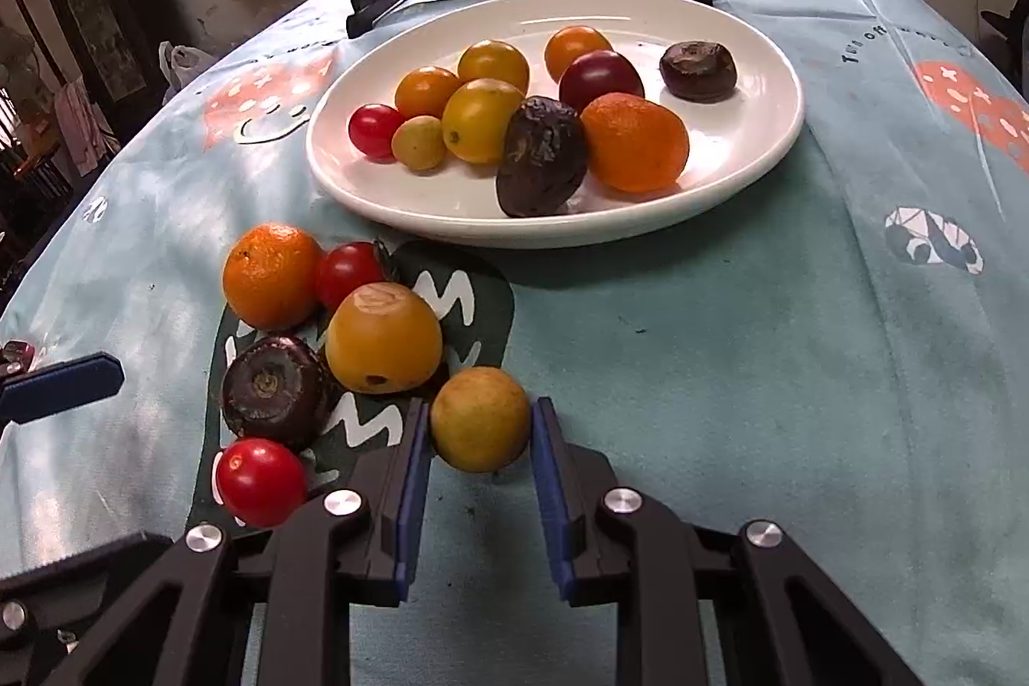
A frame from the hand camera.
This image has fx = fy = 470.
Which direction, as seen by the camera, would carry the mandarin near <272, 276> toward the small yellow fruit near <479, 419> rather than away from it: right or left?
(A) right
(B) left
A
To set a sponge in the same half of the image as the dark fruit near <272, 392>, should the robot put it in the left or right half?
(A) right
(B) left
B
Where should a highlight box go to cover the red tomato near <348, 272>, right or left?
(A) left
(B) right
A
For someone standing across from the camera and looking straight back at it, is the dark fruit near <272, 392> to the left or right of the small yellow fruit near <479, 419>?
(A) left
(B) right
B
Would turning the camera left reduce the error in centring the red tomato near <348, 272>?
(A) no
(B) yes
B
